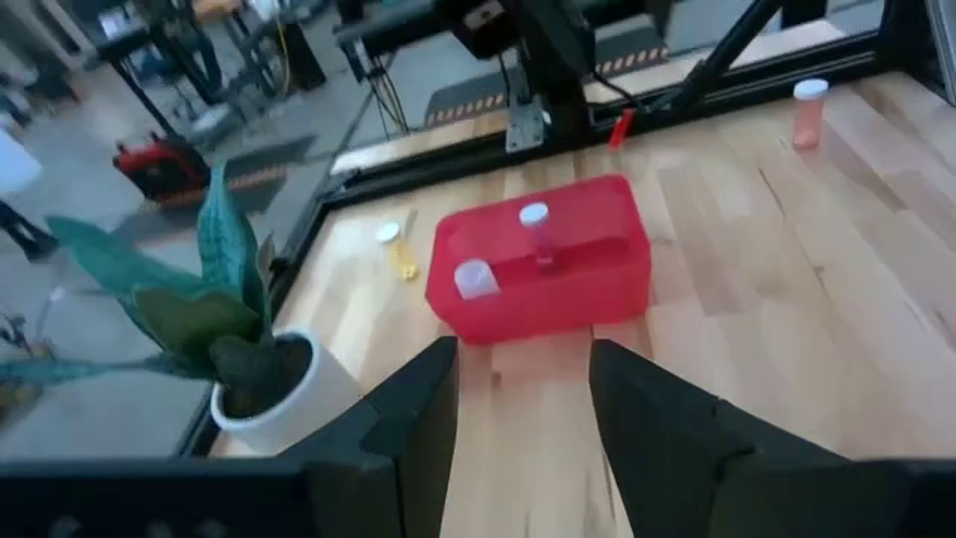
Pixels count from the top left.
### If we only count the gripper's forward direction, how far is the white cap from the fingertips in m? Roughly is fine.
0.41 m.

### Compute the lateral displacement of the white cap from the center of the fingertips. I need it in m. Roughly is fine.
0.11 m to the left.

